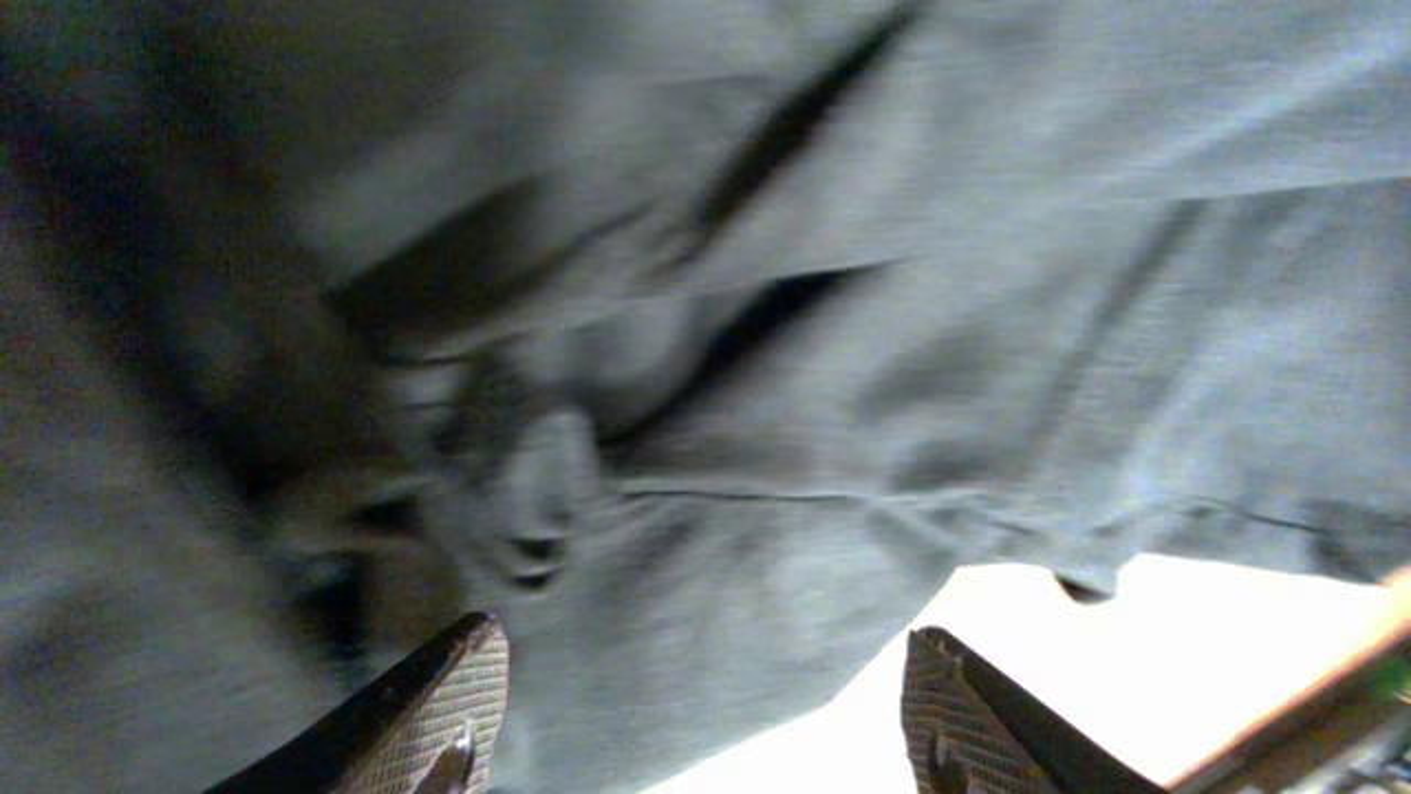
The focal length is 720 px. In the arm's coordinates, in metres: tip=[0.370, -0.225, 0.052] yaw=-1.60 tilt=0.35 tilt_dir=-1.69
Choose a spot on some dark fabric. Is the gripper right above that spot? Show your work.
Dark fabric: at (816, 301)
Where the gripper would land: (622, 476)
Error right in the picture ≈ 0.037 m
Error up in the picture ≈ 0.029 m
Picture right, in the arm's axes = (cos(yaw), sin(yaw)) = (cos(-1.60), sin(-1.60)) = (-0.029, -1.000)
Picture up, in the arm's axes = (-sin(yaw), cos(yaw)) = (1.000, -0.029)
Move = error right × picture right + error up × picture up = 0.037 × (-0.029, -1.000) + 0.029 × (1.000, -0.029) = (0.028, -0.038) m
Goal = tip + move = (0.370, -0.225) + (0.028, -0.038) = (0.398, -0.263) m
Distance to move = √(0.028² + (-0.038)²) = 0.047 m
Lined up (within 0.02 m)? 0.047 ≥ 0.02, so no
